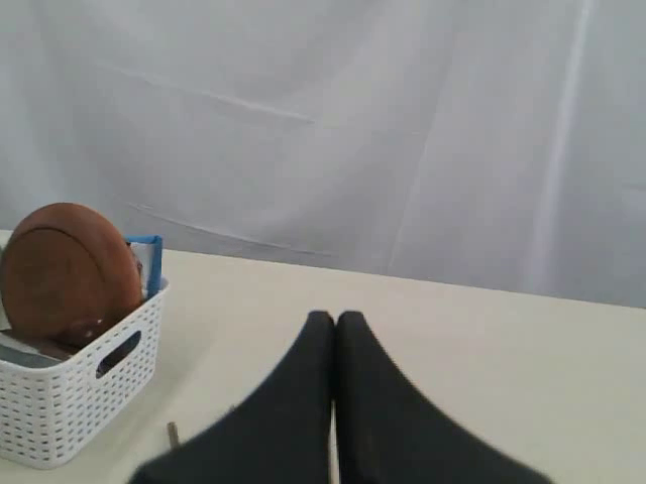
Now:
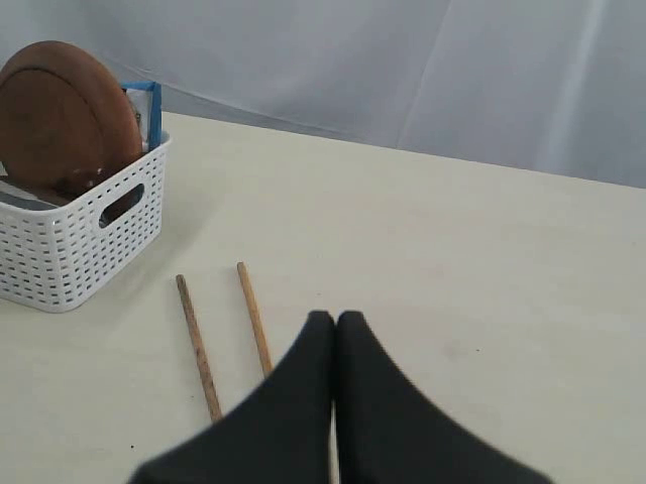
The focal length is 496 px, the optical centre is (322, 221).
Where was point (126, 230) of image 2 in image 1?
[121, 377]
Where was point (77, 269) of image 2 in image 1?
[70, 423]
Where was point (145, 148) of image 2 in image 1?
[145, 295]
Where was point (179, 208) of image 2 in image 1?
[173, 348]
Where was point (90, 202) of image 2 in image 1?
[89, 354]
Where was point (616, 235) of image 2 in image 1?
[604, 360]
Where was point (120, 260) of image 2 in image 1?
[113, 409]
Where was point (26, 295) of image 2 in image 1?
[18, 452]
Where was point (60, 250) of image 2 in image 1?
[55, 405]
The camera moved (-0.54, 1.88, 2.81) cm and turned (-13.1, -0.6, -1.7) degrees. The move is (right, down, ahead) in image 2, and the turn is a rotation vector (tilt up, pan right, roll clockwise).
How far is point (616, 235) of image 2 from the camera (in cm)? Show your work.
In image 1: (604, 360)
Lens distortion: small
Without the rotation = (604, 360) rotated by (13.1, 0.6, 1.7) degrees = (598, 252)
Shift in x = 598 - 616 = -18 px
Pixels from centre = 598 - 322 = 276 px
Depth = (focal length * move right - pixels from centre * move ahead) / shift = (496 * (-0.54) - 276 * 2.81) / (-18) = (-267.84 - 775.56) / (-18) = -1043.4 / (-18) = 58.0 cm
